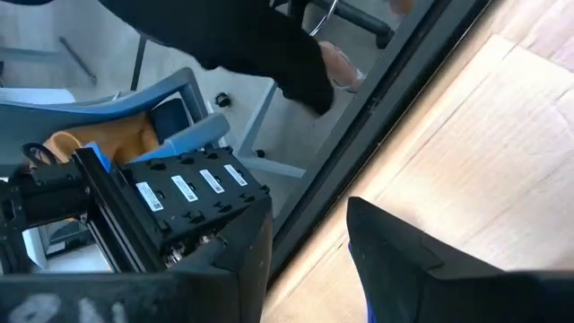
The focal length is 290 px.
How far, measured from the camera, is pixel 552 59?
99 mm

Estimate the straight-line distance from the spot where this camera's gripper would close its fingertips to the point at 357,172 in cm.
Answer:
5.4

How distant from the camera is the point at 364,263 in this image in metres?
0.091

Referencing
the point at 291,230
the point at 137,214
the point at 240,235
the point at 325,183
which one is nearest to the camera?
the point at 240,235

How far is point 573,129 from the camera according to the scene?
9.9 centimetres

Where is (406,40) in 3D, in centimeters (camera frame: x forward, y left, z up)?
(12.2, -5.1, 5.0)

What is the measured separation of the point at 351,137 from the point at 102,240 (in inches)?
13.45

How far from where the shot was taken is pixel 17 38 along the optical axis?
2.710 metres

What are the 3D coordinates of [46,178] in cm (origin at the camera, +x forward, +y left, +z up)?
(31.0, 25.8, -1.8)

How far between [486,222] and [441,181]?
0.076 feet

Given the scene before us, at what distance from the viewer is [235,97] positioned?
1.309m

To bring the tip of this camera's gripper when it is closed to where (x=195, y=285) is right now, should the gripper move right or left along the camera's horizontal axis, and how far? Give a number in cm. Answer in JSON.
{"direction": "left", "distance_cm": 2.1}

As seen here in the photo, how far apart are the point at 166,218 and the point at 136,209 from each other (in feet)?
0.111

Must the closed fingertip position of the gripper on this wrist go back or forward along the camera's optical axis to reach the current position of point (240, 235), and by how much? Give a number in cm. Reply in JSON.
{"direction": "back", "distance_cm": 3.7}

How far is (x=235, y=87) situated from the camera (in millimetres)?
1300

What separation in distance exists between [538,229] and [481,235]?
19 mm

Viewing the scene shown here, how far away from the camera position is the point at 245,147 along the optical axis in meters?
1.170

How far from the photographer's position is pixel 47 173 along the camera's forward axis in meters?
0.315

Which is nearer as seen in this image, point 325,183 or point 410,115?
point 410,115

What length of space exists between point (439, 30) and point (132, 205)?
1.078 feet

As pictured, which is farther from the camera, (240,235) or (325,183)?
(325,183)

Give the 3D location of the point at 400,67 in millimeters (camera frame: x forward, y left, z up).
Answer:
(127, -50, 41)

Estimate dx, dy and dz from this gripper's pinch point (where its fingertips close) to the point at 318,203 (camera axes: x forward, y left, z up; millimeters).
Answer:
(57, -8, -5)

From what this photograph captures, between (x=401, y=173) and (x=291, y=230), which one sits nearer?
(x=401, y=173)

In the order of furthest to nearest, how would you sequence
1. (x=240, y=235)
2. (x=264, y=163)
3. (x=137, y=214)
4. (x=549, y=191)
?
(x=264, y=163), (x=137, y=214), (x=549, y=191), (x=240, y=235)

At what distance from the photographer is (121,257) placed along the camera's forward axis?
325 mm

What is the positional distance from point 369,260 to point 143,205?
295 millimetres
